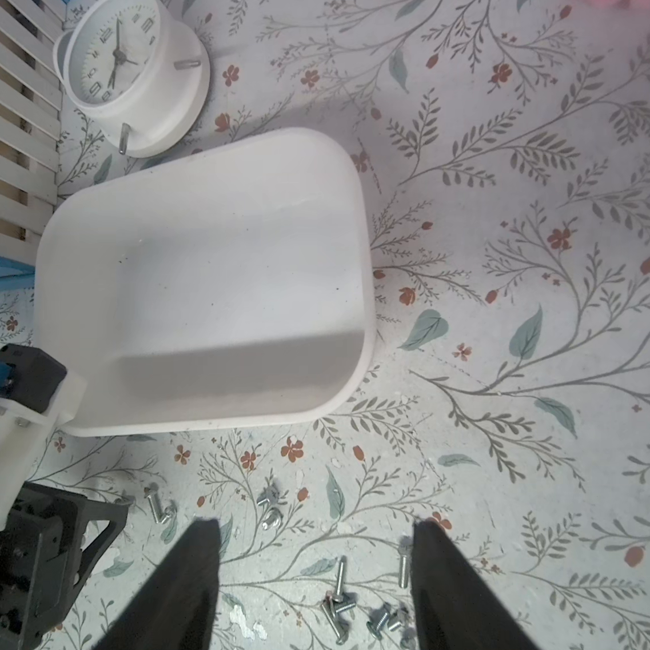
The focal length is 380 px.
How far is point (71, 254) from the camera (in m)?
0.30
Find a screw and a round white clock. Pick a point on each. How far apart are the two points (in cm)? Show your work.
Screw: pixel (326, 603), depth ~ 25.8 cm
Round white clock: pixel (132, 63), depth ~ 30.4 cm
Gap in the image plane ~ 39.8 cm
Depth gap = 30.4 - 25.8 = 4.6 cm
Straight-line distance = sqrt(gap in the image plane**2 + depth gap**2) = sqrt(39.8**2 + 4.6**2) = 40.1 cm
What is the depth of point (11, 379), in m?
0.23
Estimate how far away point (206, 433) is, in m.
0.30
